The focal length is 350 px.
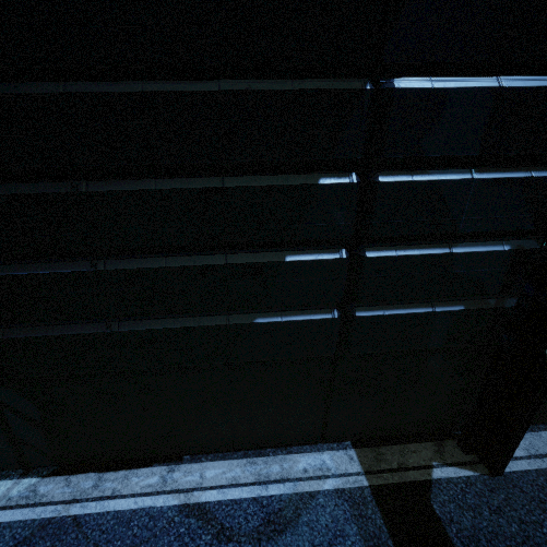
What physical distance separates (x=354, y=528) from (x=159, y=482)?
323cm

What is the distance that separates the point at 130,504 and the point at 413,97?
691cm

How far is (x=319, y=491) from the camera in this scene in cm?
574

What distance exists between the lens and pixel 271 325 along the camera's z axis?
4918 millimetres

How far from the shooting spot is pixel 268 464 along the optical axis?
6121 millimetres

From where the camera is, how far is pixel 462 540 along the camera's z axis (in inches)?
206

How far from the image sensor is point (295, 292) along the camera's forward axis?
474cm

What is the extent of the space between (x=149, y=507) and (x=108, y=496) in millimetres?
741

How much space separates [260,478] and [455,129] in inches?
231

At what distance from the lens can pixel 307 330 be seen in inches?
199

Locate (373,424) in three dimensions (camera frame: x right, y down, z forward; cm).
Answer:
(184, 283, 654)

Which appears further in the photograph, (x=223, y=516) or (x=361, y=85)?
(x=223, y=516)

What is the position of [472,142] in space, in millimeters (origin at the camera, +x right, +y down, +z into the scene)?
(2223, -1461, 4265)

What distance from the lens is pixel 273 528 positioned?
16.9 feet

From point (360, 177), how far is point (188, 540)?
18.7 feet

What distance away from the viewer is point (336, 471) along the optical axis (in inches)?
240

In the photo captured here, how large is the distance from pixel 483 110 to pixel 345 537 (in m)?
5.93

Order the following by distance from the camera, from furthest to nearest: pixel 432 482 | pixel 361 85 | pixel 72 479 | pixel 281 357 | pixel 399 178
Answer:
pixel 432 482 > pixel 72 479 > pixel 281 357 > pixel 399 178 > pixel 361 85

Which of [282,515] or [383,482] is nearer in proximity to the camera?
[282,515]

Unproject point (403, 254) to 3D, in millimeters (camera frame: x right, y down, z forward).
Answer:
(1677, -220, 4771)

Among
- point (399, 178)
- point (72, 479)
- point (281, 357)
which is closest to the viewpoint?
point (399, 178)

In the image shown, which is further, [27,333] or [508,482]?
[508,482]

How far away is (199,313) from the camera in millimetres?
4829
